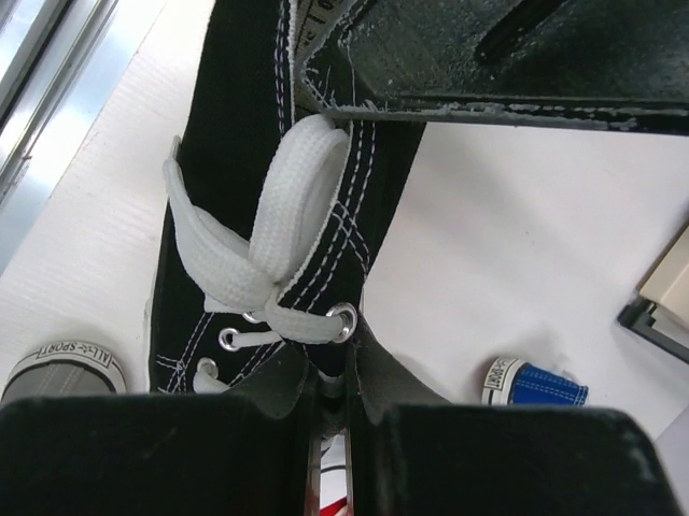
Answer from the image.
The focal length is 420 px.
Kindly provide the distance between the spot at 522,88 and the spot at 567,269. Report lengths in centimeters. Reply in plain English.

Straight-line distance, the spot at 522,88 to the spot at 567,269: 35.7 centimeters.

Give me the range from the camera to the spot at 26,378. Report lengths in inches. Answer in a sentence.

Looking through the camera, the spot at 26,378 is about 9.4 inches away.

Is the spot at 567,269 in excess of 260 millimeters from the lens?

yes

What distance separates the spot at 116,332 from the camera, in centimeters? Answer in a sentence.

The range from the camera to the spot at 116,332 is 27.8 centimeters.

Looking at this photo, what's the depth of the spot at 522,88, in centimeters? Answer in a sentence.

Looking through the camera, the spot at 522,88 is about 6.8 centimeters away.

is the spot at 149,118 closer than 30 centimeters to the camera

yes

